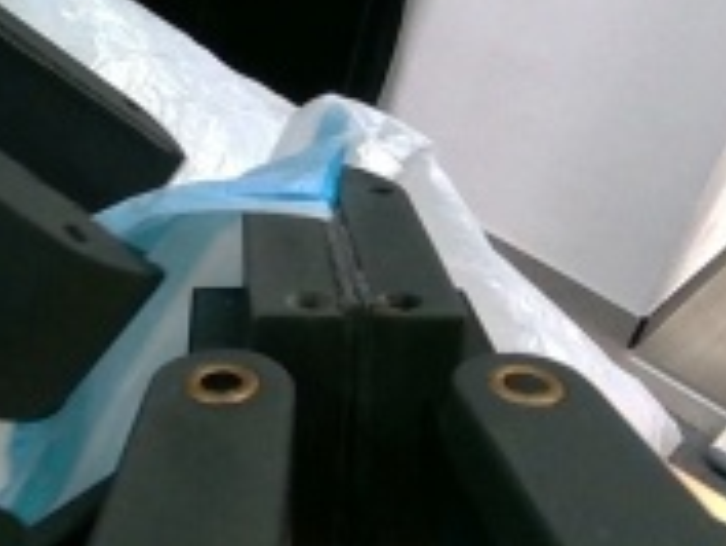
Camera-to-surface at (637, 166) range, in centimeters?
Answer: 179.3 cm
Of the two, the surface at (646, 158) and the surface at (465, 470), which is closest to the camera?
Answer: the surface at (465, 470)
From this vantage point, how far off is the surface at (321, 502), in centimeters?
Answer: 8.2 cm
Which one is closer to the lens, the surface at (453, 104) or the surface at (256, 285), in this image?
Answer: the surface at (256, 285)
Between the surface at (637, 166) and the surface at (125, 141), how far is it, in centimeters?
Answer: 175.9 cm
